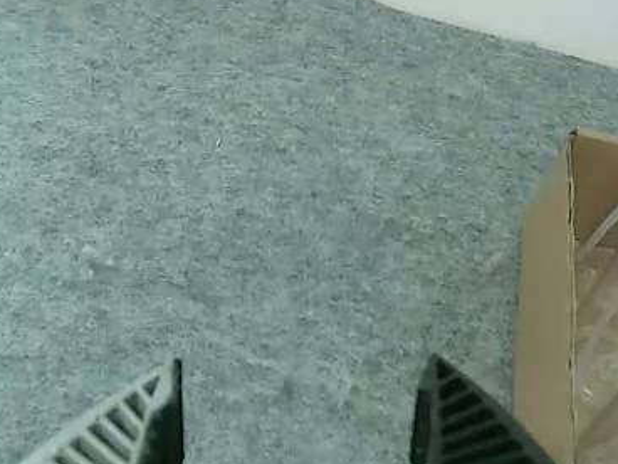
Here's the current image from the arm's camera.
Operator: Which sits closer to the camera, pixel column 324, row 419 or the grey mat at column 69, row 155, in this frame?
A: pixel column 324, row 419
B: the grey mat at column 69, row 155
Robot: A: pixel column 324, row 419
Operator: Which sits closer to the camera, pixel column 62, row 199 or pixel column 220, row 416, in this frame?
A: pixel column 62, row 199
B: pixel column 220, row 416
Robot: B: pixel column 220, row 416
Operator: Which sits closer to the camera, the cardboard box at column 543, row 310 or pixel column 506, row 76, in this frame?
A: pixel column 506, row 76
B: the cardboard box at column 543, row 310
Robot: B: the cardboard box at column 543, row 310
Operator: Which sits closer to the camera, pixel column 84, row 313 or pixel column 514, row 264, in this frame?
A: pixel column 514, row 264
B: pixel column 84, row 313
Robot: B: pixel column 84, row 313
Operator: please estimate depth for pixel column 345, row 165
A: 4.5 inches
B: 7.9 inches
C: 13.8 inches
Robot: C: 13.8 inches
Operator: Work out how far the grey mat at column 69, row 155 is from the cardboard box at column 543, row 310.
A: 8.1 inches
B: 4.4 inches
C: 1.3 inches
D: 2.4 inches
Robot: A: 8.1 inches
